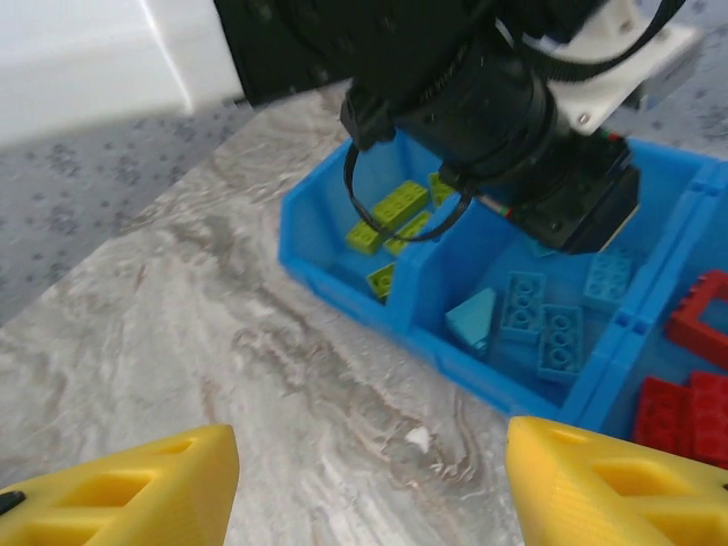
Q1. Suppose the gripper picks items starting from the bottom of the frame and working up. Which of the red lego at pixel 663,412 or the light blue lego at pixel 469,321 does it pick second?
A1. The light blue lego.

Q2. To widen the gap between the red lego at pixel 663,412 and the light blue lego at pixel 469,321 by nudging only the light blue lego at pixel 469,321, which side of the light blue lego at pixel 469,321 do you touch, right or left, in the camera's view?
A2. Right.

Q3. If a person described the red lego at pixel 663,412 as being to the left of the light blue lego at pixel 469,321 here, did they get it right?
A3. No.

